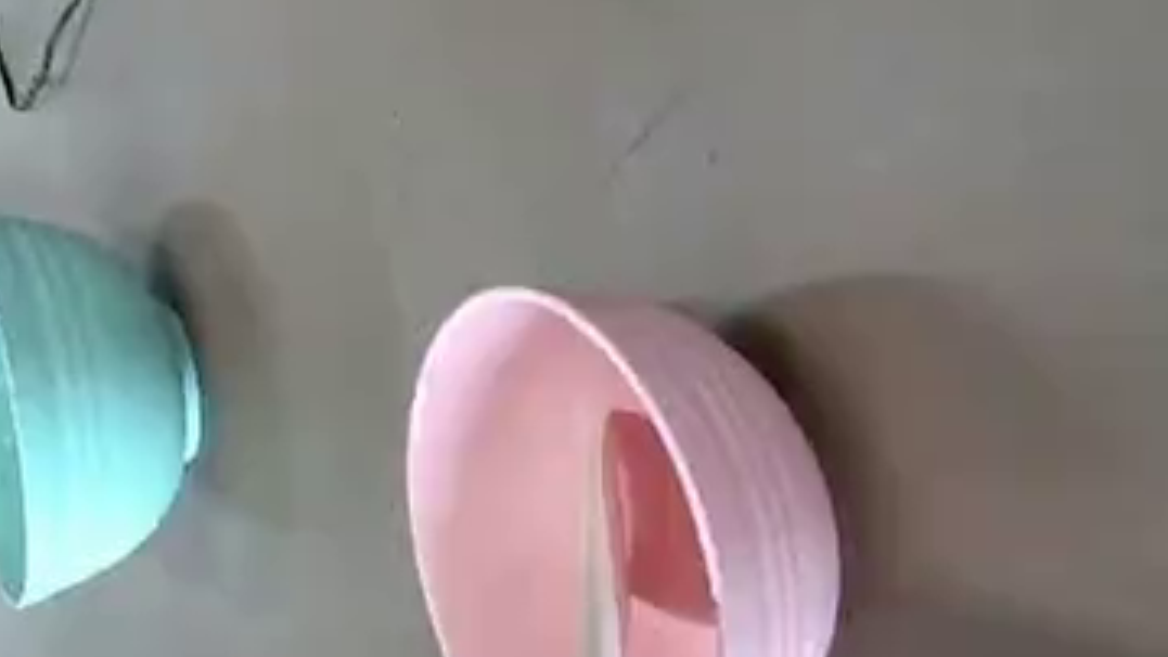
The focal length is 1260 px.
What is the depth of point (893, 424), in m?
0.25
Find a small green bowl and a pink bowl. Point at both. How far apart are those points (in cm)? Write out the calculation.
Small green bowl: at (69, 365), depth ≈ 55.9 cm
Pink bowl: at (727, 505), depth ≈ 22.1 cm
Offset in the image plane ≈ 24.6 cm
Depth offset = 55.9 − 22.1 = 33.8 cm
Distance = √(offset in the image plane² + depth offset²) = √(24.6² + 33.8²) = 41.8 cm
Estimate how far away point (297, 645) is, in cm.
57.6
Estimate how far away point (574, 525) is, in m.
0.32
